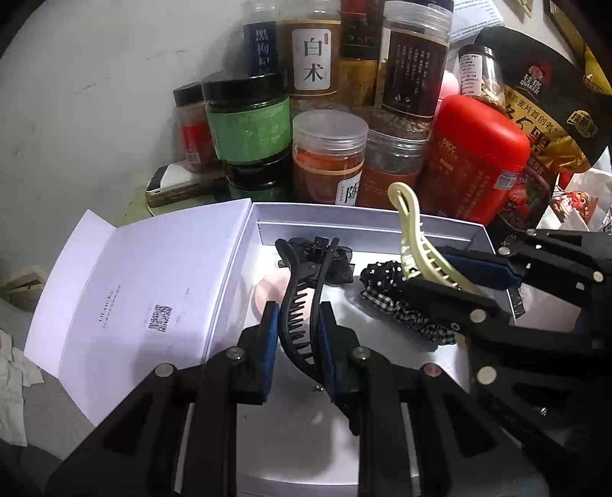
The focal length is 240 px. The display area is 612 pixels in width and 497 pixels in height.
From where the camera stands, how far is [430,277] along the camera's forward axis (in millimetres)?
110

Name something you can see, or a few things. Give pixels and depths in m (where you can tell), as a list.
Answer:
- red canister (478, 153): 0.140 m
- black bow clip (337, 264)
- open white box (367, 226): 0.199 m
- pink round puff (270, 293): 0.179 m
- small tin (172, 187): 0.251 m
- polka-dot scrunchie (386, 279): 0.171 m

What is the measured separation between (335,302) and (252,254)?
0.082m

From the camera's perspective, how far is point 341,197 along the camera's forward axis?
0.187 metres

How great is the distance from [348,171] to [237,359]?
5.86 inches

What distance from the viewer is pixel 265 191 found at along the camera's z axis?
0.203m

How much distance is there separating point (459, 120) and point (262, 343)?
211 millimetres

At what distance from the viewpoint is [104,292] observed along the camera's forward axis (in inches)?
6.50

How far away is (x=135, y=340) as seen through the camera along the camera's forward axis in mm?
125

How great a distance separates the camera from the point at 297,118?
0.164m

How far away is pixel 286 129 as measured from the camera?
175mm

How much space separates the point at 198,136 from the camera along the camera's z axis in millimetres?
221

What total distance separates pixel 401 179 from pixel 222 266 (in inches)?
6.67

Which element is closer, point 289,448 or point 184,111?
point 289,448

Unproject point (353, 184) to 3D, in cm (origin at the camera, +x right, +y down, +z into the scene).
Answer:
(4.2, -5.2, 18.3)

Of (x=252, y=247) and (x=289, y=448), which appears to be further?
(x=252, y=247)

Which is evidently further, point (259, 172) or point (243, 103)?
point (259, 172)

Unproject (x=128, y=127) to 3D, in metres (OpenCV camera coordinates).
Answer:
(-0.231, -0.162, 0.221)
